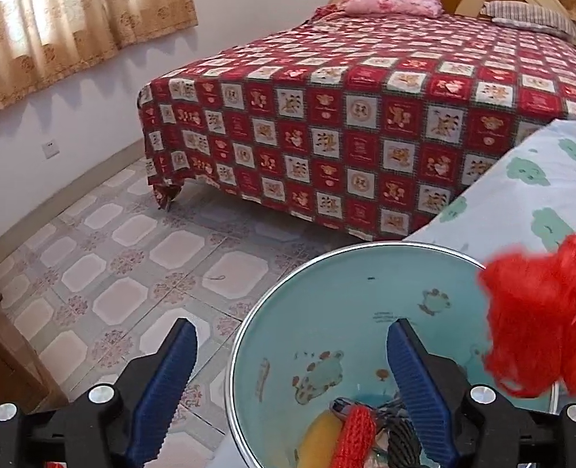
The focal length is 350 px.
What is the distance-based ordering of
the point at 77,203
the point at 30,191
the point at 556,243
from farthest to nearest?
the point at 77,203, the point at 30,191, the point at 556,243

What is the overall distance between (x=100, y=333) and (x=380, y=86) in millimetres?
1098

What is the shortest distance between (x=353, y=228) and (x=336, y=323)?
697 mm

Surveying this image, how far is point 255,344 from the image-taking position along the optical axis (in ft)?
0.824

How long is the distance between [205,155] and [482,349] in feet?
3.641

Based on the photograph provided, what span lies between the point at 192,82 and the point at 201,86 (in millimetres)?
46

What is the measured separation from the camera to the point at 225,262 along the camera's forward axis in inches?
48.39

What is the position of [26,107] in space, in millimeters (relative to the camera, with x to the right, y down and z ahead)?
(-1366, -662, 1399)

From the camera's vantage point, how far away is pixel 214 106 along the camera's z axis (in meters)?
1.029

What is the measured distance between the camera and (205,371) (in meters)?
0.900

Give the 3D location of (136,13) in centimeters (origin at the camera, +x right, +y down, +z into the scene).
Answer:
(-90.4, -131.2, 168.0)

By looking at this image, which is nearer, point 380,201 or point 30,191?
point 380,201

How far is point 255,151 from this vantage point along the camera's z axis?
104.7cm

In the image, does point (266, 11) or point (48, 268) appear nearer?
point (48, 268)

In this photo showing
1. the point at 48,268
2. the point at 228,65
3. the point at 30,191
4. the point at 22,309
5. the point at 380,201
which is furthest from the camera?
the point at 30,191

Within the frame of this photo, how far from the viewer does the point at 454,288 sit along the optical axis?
0.279 m

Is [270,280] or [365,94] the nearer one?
[365,94]

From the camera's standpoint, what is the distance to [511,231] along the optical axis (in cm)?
27.6

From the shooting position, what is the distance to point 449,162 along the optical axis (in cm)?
71.4

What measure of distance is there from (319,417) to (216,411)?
1.798 ft

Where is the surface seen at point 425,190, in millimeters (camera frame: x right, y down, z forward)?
(325, -102, 793)

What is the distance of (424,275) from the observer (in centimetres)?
29.2

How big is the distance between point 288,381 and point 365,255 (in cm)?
13.8
